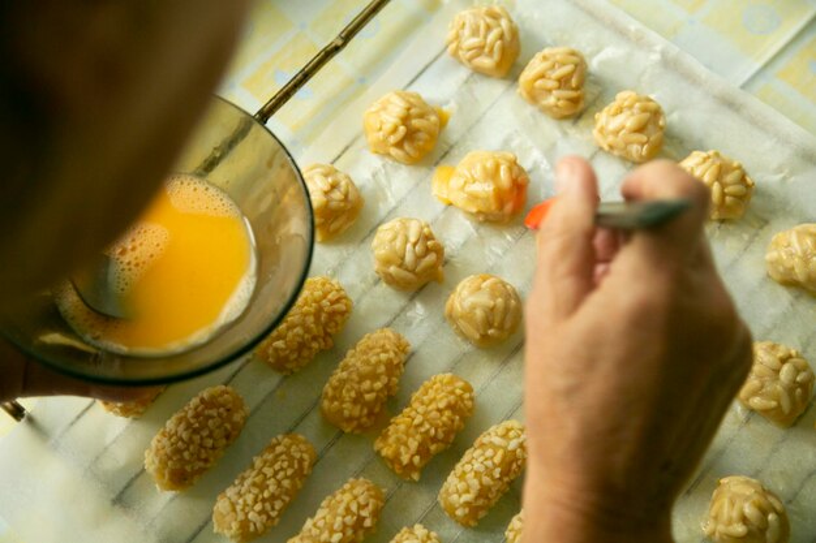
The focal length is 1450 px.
the almond dough ball seen at column 484, row 185 depth from viewpoint ... 58.4 centimeters
the cylindrical sesame sweet seen at column 196, row 438–the almond dough ball seen at column 484, row 185 distance ... 15.1 centimeters
depth of the cylindrical sesame sweet seen at column 196, row 438 ... 55.3 centimeters
spatial distance the spot at column 0, row 225 to the spot at column 190, row 465 ... 24.3 centimeters
the spot at column 190, row 465 z distance from camera ... 55.3 centimeters
line length the spot at column 158, row 43 to the spot at column 386, row 276 ... 27.6 centimeters
closest between the spot at column 0, row 225 and the spot at column 386, row 276 ... The spot at column 0, row 225
the spot at column 158, row 43 z-depth ... 31.8 centimeters
